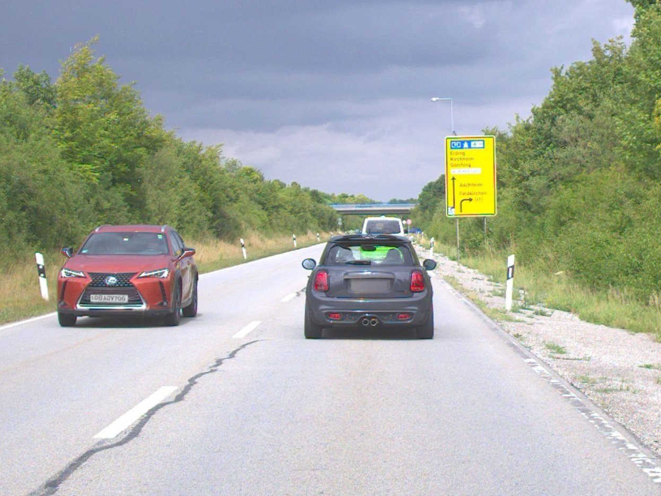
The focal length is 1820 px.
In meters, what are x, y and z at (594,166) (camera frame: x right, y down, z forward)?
(9.45, -2.90, 64.76)

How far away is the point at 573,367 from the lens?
19.5 metres

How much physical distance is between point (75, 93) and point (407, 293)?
49.6m

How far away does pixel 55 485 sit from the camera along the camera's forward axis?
1052 cm

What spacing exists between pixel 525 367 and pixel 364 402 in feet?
12.7

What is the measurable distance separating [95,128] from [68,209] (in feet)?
40.7

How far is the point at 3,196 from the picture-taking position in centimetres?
4879

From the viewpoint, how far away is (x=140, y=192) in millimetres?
68848

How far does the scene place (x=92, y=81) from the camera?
66.0 m

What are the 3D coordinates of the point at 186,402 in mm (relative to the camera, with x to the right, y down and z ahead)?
(-1192, 1277, 15173)

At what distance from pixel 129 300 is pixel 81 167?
26.1m

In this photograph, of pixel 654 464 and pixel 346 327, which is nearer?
pixel 654 464

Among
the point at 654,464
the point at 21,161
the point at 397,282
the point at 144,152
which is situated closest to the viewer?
the point at 654,464

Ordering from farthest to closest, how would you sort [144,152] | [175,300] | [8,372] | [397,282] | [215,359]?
[144,152]
[175,300]
[397,282]
[215,359]
[8,372]

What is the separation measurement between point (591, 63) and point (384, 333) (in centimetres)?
4902

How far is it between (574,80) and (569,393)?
56.7 meters

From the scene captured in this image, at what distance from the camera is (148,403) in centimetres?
1517

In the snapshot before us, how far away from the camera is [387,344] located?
2222 centimetres

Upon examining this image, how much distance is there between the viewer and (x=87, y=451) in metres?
12.0

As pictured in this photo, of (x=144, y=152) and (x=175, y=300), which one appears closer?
(x=175, y=300)

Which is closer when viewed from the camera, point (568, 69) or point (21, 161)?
point (21, 161)

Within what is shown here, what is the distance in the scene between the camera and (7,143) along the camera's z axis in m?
52.1

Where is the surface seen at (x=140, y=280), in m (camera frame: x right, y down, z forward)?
(-2.91, 0.50, 28.02)
